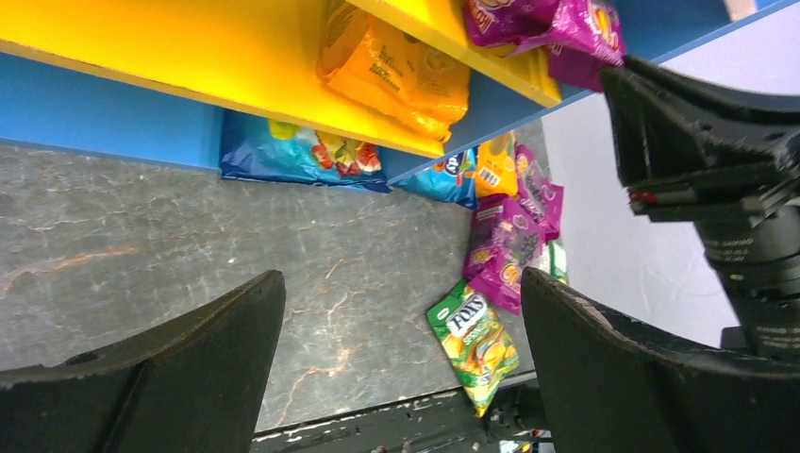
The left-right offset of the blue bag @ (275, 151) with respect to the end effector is 0.13 metres left.
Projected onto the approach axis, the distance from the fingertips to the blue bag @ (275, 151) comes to 0.24 metres.
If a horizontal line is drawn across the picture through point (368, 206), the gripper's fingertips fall below it.
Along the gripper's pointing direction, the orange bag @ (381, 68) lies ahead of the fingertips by 0.21 metres.
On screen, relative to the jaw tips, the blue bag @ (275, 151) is higher.
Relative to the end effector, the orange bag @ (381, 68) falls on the left.
